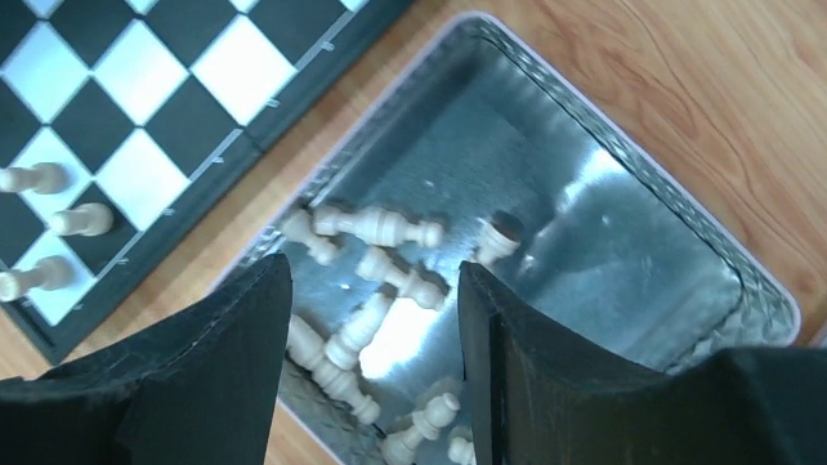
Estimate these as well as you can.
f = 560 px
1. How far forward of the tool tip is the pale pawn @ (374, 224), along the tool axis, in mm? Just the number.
70
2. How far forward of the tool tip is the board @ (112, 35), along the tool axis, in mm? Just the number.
144
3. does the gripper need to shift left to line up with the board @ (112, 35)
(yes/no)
Yes
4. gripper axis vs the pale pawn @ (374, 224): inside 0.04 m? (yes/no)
No
